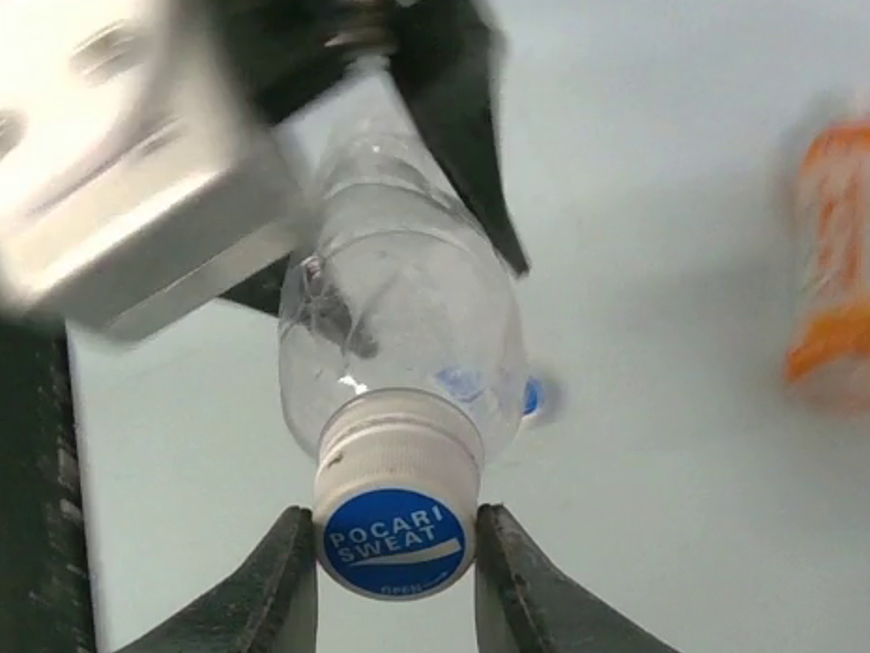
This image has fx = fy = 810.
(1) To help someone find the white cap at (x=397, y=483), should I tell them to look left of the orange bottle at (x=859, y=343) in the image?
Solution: yes
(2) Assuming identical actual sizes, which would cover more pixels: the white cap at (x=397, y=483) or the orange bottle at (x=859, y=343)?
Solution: the white cap
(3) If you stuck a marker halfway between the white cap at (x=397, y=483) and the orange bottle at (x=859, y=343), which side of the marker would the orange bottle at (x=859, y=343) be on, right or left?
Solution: right
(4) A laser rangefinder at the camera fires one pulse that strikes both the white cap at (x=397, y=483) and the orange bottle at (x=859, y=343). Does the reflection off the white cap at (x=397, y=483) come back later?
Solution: no
